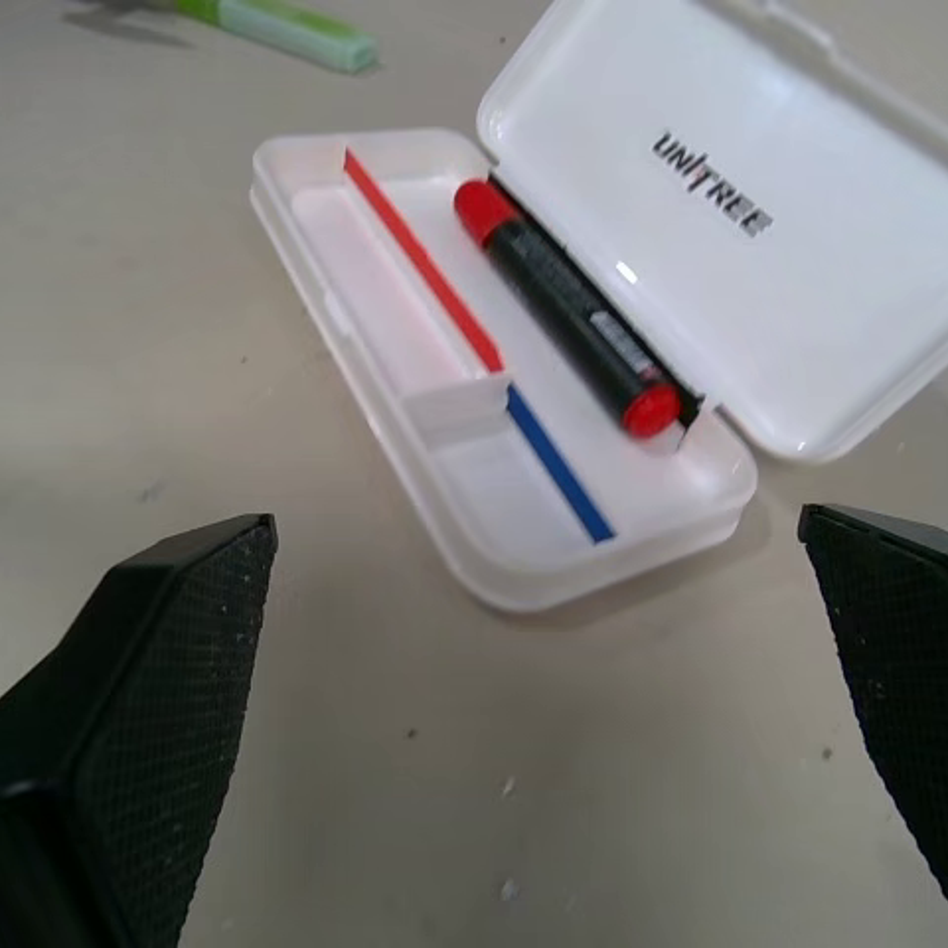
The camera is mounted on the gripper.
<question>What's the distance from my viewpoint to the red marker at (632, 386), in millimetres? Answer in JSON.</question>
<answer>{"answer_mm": 222}</answer>
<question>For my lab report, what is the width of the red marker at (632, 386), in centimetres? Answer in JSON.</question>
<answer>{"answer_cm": 1.9}</answer>
